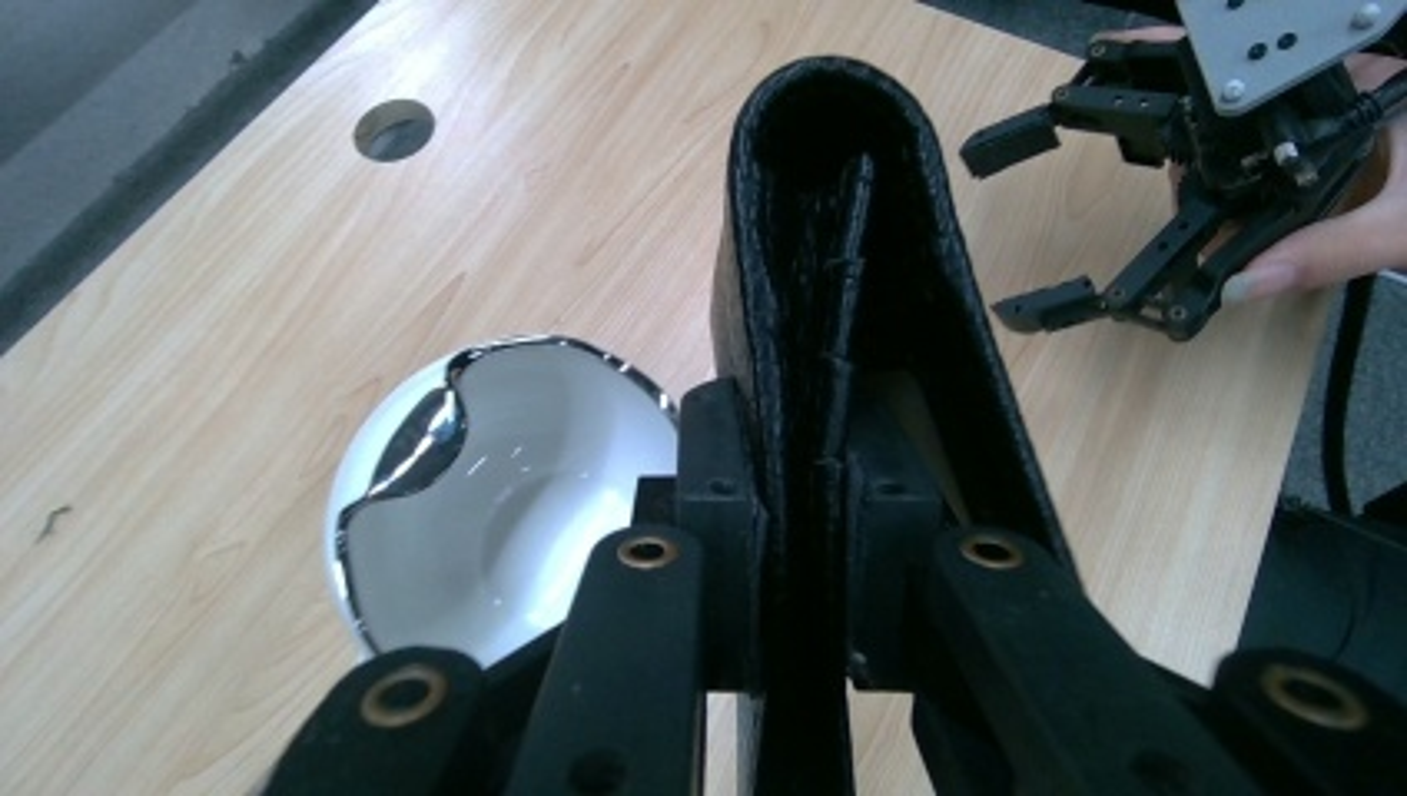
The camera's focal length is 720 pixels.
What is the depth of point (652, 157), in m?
0.421
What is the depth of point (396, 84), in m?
0.452
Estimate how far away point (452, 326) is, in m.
0.380
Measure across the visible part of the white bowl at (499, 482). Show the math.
Physical size ~ 12.2 cm
Edges: (367, 649), (592, 349)
Size in pixels = sqrt((592 - 367)**2 + (649 - 349)**2) = 375 px
